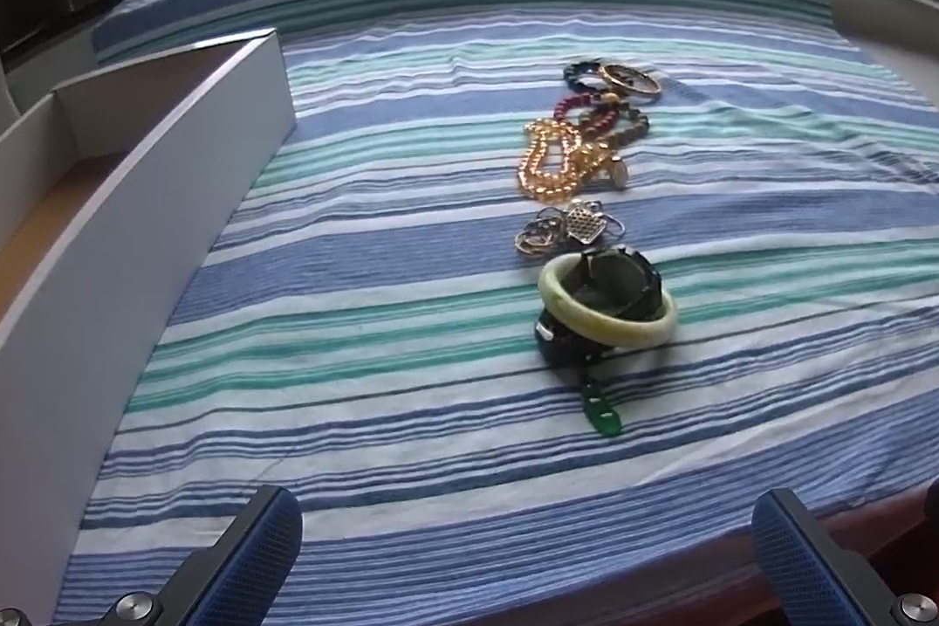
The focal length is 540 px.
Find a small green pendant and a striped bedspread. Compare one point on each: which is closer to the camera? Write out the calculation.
Small green pendant: at (598, 408), depth ≈ 26.3 cm
Striped bedspread: at (865, 282), depth ≈ 32.7 cm
Compare the depths: 26.3 < 32.7
Answer: small green pendant
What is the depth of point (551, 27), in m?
0.618
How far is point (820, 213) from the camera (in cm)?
37.8
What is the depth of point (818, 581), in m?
0.077
